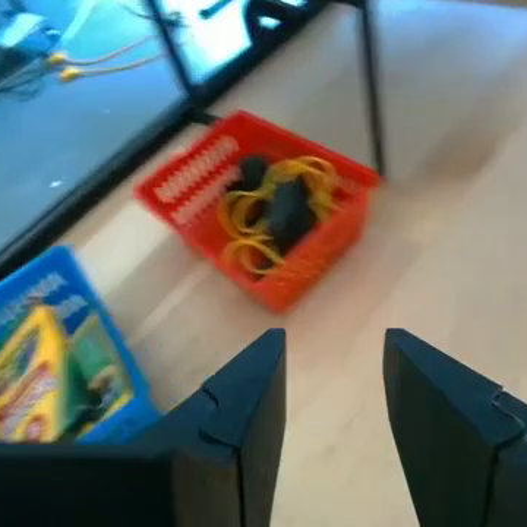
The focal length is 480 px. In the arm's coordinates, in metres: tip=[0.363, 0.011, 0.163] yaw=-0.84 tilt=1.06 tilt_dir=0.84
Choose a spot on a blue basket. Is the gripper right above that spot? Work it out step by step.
Blue basket: pixel (37, 359)
Where the gripper would land: (376, 521)
Offset right in the picture ≈ -0.201 m
Offset up in the picture ≈ 0.095 m
Picture right, in the arm's axes = (cos(yaw), sin(yaw)) = (cos(-0.84), sin(-0.84)) = (0.667, -0.745)
Picture up, in the arm's axes = (-sin(yaw), cos(yaw)) = (0.745, 0.667)
Move = offset right · picture right + offset up · picture up = -0.201 · (0.667, -0.745) + 0.095 · (0.745, 0.667) = (-0.063, 0.213) m
Target = tip + move = (0.363, 0.011) + (-0.063, 0.213) = (0.300, 0.224) m
Length of the move = √((-0.063)² + 0.213²) = 0.222 m
Lined up (within 0.02 m)? 0.222 ≥ 0.02, so no
